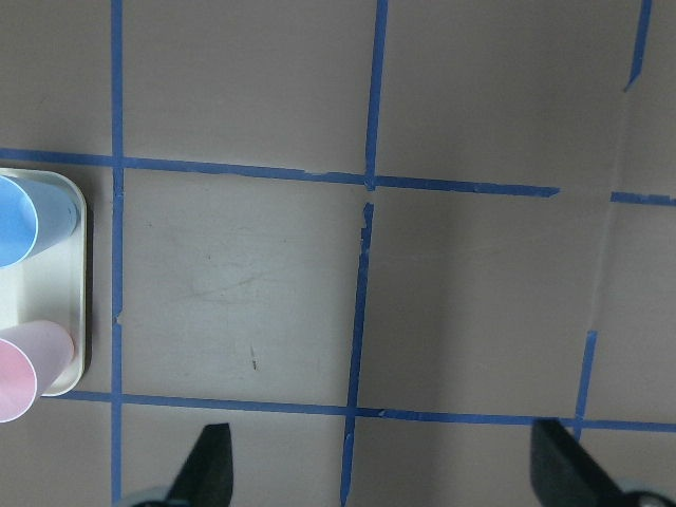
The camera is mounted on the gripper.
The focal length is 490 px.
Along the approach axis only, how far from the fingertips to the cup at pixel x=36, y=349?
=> 0.26 m from the fingertips.
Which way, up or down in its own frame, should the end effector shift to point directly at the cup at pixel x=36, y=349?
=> Move the gripper down.
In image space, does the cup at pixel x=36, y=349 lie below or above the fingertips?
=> The cup at pixel x=36, y=349 appears above the fingertips in the frame.
